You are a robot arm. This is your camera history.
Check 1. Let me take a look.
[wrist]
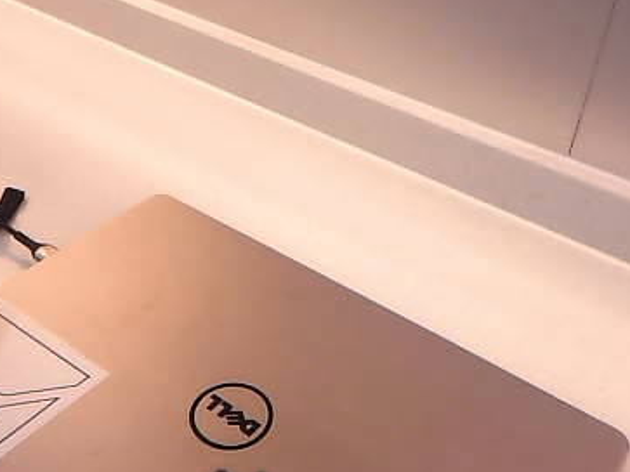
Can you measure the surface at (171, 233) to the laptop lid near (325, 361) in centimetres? Approximately 14.0 cm
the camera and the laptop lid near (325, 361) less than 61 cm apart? Yes
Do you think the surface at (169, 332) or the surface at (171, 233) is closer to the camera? The surface at (169, 332)
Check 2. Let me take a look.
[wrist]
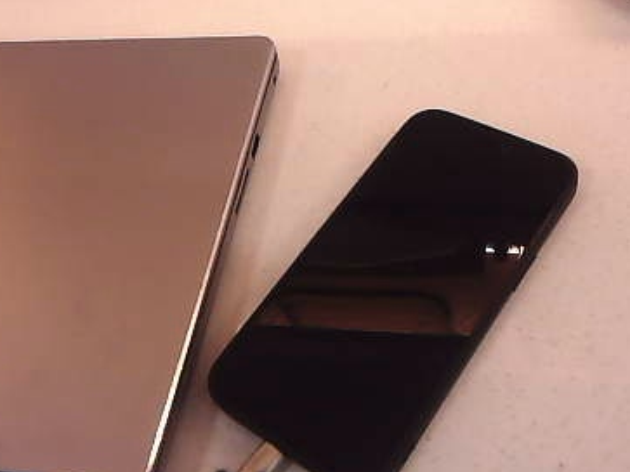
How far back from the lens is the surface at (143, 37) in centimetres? Approximately 44.7 cm
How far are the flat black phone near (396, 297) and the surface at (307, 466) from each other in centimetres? Approximately 7.1 cm
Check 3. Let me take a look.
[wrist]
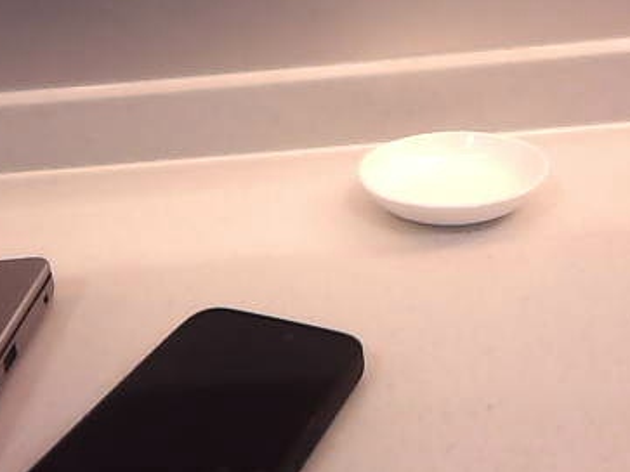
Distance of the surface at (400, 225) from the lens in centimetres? Approximately 42.0 cm
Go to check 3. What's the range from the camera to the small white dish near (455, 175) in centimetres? Approximately 45.4 cm
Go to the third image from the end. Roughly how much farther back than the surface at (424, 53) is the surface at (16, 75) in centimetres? Approximately 12.3 cm
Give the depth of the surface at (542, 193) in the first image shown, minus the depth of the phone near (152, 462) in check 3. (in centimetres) 28.8 cm
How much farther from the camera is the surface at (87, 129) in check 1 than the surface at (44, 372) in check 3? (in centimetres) 29.9 cm
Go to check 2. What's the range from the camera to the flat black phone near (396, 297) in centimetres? Approximately 30.6 cm
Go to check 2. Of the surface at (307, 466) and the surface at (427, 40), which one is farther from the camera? The surface at (427, 40)
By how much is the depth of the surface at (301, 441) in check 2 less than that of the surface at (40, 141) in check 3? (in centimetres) 24.5 cm
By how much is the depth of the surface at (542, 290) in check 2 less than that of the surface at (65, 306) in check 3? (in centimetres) 6.8 cm
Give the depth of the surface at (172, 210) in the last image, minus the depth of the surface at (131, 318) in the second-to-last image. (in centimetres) 15.3 cm
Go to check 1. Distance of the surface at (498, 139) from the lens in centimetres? Approximately 55.9 cm
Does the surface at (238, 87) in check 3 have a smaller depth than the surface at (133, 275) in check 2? No
